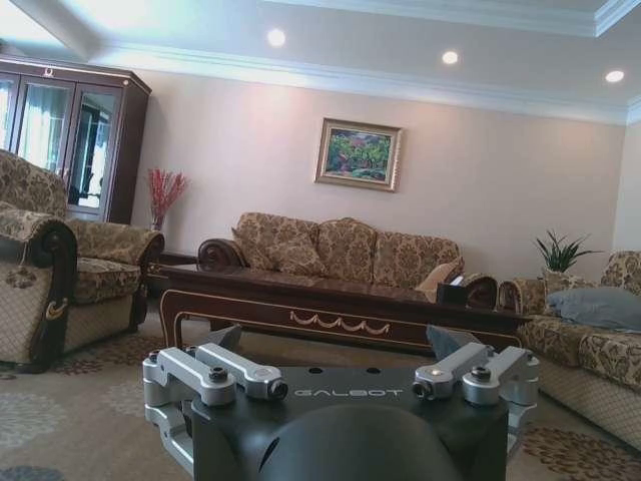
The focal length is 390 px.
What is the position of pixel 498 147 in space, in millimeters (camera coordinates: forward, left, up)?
(3874, -1810, 950)

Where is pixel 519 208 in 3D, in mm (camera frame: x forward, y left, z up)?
(3847, -2004, 341)

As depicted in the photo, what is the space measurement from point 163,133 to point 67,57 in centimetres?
131.3

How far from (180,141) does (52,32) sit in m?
1.423

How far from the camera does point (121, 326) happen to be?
91.15 inches

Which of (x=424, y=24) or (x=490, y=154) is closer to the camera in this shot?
(x=424, y=24)

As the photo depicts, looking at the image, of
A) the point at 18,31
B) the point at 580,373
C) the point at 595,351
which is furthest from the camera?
the point at 18,31

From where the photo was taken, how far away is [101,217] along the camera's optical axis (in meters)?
3.538

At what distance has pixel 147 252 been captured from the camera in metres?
2.470

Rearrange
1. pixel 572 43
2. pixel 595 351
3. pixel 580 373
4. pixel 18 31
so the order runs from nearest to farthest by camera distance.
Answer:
pixel 595 351, pixel 580 373, pixel 572 43, pixel 18 31

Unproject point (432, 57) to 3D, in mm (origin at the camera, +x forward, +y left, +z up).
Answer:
(3506, -1046, 1671)

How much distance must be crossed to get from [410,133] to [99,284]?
309.6 centimetres

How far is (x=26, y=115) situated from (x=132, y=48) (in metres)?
1.205

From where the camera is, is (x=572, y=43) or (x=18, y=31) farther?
(x=18, y=31)

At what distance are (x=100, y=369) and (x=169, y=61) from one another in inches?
129.65

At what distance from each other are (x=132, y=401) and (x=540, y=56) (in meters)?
3.821

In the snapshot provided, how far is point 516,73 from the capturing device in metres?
3.565

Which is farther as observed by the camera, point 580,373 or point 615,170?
point 615,170

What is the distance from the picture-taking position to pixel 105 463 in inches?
43.22

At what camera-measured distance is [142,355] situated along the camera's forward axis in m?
2.084

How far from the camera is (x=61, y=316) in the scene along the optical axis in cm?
172.1

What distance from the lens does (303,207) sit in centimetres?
391.2

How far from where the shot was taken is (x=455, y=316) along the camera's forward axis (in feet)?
5.790
